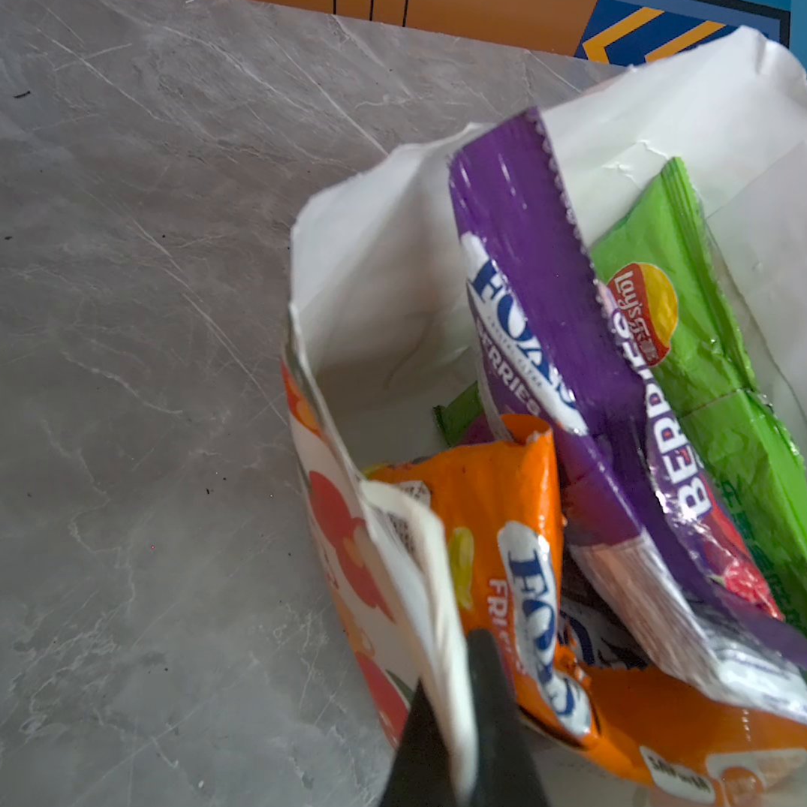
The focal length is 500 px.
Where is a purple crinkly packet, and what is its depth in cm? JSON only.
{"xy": [673, 572], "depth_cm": 10.8}
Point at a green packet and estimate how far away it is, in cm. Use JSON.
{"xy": [653, 256], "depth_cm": 18.7}
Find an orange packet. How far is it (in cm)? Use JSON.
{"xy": [683, 744], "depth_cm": 12.2}
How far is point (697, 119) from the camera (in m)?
0.167
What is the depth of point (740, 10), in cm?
57.6
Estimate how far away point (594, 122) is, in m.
0.152
